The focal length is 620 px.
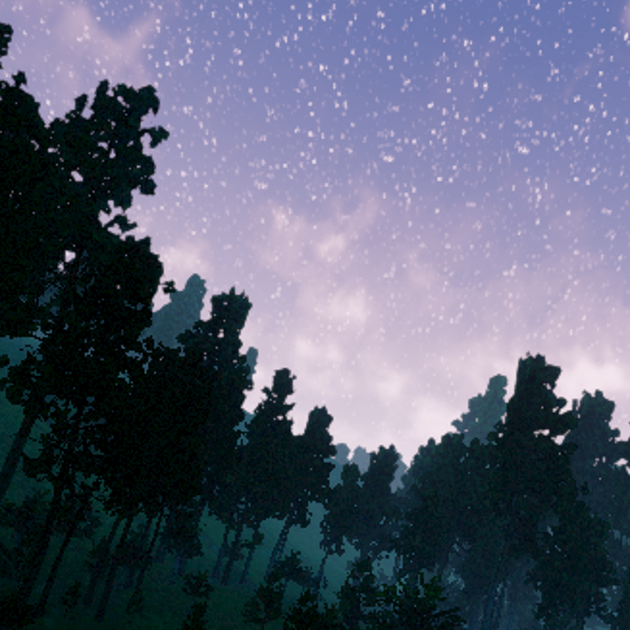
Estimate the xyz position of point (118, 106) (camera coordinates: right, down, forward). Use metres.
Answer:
(-24.92, -25.82, 81.84)

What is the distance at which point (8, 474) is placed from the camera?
6821 centimetres

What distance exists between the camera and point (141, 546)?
76.8 meters

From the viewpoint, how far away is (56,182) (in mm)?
68751

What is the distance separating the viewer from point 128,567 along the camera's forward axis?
7335 cm

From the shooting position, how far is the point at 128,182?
8046 cm

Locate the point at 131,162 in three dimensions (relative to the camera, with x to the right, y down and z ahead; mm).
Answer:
(-22785, -18437, 79555)

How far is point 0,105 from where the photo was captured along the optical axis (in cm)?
6331

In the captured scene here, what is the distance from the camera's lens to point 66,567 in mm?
75808

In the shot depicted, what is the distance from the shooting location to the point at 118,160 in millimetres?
77854

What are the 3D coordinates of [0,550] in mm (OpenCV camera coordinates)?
(-34700, 26158, 66089)

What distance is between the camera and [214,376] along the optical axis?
70.2m
